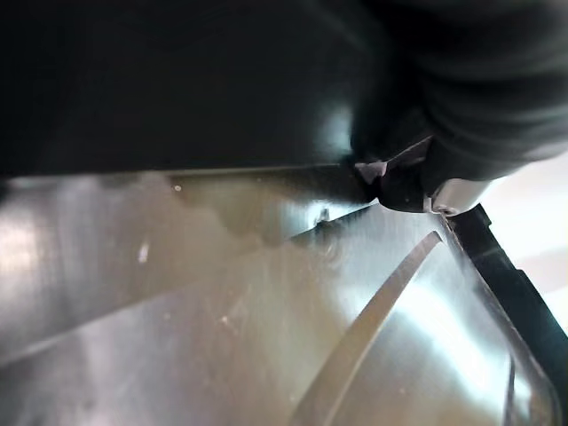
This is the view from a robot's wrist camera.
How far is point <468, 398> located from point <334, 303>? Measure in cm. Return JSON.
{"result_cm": 6.7}
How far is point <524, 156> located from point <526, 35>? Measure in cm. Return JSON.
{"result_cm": 3.9}
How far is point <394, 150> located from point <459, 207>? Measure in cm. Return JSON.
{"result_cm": 3.3}
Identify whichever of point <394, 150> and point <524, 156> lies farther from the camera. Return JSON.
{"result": "point <394, 150>"}
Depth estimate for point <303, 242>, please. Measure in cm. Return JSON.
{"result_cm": 7.0}
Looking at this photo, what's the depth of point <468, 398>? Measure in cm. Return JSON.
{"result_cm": 9.8}
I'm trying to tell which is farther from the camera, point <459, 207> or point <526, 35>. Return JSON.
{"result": "point <459, 207>"}
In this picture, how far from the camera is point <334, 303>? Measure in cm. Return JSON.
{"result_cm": 8.3}
